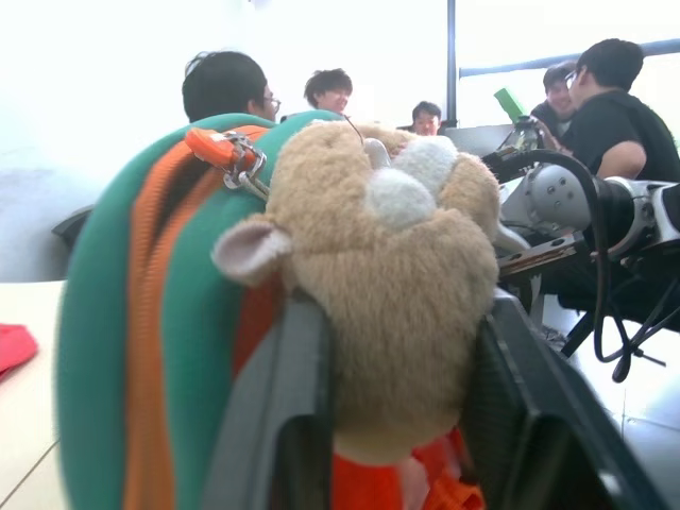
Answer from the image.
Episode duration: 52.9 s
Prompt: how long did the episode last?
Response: The episode lasted 52.9 s.

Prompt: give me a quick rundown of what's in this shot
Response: A tan and white plush toy sits between dark gripper jaws next to a teal item with orange trim, with several people and a robot arm in the background.

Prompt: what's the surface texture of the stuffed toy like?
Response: It's soft and fuzzy, like short fur.

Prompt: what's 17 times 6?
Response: It's 102.

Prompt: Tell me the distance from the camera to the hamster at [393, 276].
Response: 2.9 in

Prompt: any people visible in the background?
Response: Yes, several people.

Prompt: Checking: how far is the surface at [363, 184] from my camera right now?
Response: 3.3 in

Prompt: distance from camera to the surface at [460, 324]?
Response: 2.9 in

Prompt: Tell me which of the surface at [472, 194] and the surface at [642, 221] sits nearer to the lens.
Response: The surface at [472, 194]

